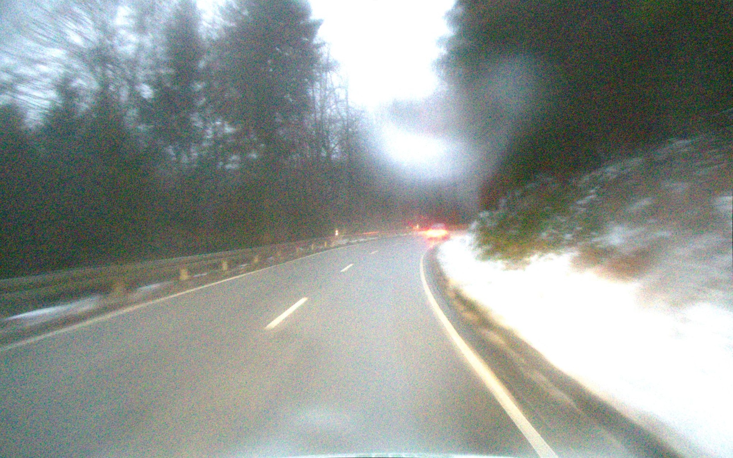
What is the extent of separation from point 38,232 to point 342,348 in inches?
474

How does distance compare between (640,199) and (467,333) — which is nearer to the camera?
(467,333)

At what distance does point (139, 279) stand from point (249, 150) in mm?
21947

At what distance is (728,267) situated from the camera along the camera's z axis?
25.6 feet

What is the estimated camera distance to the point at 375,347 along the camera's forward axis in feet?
27.1

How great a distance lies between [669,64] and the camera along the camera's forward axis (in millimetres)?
13502

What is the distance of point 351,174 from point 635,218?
54707 millimetres

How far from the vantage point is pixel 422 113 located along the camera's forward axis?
4024 cm

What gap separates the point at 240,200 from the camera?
3850 centimetres

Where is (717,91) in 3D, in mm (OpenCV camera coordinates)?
(7847, -2908, 14020)

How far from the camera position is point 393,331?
9.54 meters

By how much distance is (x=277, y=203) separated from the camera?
4430cm

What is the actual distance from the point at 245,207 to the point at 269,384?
36123 millimetres

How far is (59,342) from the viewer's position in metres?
8.65

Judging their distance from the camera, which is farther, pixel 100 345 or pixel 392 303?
pixel 392 303

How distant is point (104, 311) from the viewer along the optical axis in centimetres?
1130

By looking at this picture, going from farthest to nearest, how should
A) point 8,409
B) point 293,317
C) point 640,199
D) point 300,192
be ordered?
1. point 300,192
2. point 640,199
3. point 293,317
4. point 8,409

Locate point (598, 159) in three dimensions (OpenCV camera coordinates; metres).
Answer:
(8.35, -2.32, 22.83)

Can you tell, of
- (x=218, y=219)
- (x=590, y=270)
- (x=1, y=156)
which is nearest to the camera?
(x=590, y=270)

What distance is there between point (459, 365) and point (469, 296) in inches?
247

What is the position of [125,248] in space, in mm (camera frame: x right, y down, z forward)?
(-10033, 910, 25050)

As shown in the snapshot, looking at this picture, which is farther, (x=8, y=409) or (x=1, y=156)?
(x=1, y=156)

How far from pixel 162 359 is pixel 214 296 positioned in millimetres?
7084
